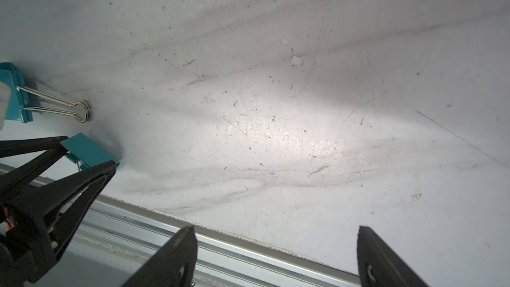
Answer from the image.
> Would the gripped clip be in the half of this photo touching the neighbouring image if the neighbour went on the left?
Yes.
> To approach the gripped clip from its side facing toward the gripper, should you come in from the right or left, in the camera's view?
Right.
